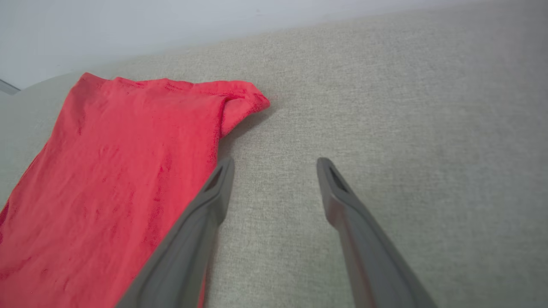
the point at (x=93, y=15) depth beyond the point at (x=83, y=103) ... 12.6 cm
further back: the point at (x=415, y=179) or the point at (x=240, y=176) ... The point at (x=240, y=176)
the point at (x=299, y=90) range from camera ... 20.8 cm
